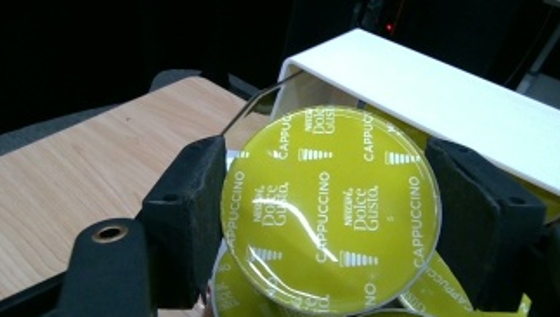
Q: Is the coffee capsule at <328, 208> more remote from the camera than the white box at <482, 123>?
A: no
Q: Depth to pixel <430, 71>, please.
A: 176 millimeters
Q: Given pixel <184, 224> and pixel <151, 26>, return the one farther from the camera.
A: pixel <151, 26>
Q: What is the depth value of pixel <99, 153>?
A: 461 millimeters
